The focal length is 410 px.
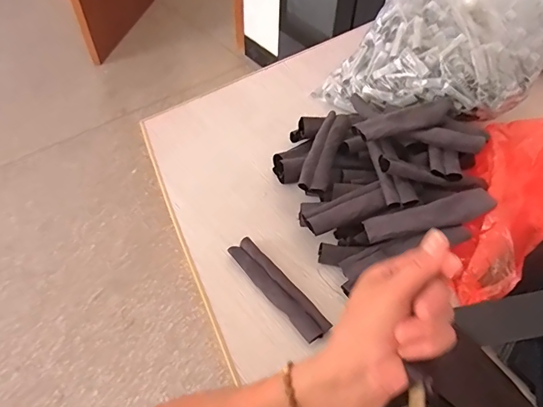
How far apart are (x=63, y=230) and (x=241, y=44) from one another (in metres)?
1.339

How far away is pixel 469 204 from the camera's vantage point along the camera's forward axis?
476mm

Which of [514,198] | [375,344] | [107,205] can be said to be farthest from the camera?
[107,205]

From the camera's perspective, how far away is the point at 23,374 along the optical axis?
1.160 m

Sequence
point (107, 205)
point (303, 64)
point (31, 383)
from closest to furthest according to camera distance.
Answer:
point (303, 64), point (31, 383), point (107, 205)

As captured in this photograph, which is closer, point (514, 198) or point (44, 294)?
point (514, 198)

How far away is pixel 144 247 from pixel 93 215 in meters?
0.268

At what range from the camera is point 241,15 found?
2210 millimetres

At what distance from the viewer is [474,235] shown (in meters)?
0.478

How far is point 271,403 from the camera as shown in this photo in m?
0.309

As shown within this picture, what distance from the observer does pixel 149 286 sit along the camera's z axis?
137.0 cm

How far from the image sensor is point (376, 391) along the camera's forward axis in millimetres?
295

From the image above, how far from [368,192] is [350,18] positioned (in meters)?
0.894

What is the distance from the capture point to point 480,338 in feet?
1.463

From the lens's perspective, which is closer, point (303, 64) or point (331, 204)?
point (331, 204)

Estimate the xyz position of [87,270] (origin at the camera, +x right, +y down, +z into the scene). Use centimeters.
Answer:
(-63.0, 23.0, 140.2)

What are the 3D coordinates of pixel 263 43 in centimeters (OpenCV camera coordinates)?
(-4.5, -91.7, 234.4)

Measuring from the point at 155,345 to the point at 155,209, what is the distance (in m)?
0.536

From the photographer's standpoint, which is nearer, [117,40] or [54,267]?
[54,267]

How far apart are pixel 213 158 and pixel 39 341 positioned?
91.7 cm

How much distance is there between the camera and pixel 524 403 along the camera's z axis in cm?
40.7

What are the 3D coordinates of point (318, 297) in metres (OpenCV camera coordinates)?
(0.056, 0.112, 0.490)

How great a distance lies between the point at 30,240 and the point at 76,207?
0.206 metres
